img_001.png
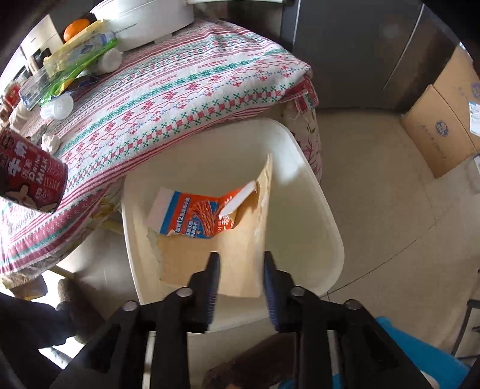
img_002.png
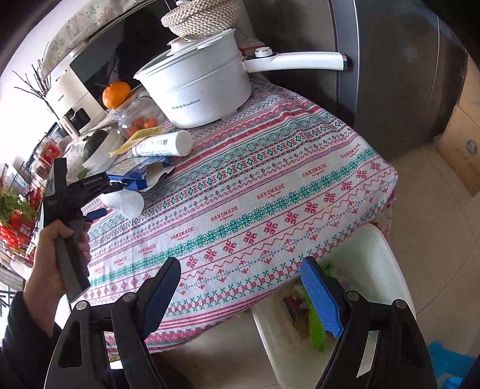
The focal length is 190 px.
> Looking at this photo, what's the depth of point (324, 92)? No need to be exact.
39cm
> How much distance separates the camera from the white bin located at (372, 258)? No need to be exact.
25cm
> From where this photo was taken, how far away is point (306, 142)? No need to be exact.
26cm
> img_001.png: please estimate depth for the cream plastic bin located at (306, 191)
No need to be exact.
20cm
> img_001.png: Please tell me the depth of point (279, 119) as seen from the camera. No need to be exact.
23cm
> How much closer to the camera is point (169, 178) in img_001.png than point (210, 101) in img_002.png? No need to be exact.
7cm
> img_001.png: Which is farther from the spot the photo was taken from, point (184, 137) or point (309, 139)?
point (309, 139)
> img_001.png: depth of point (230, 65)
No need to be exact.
18cm
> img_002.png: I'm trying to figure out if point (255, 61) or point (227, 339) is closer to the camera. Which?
point (255, 61)
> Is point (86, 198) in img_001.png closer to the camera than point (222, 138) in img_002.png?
yes
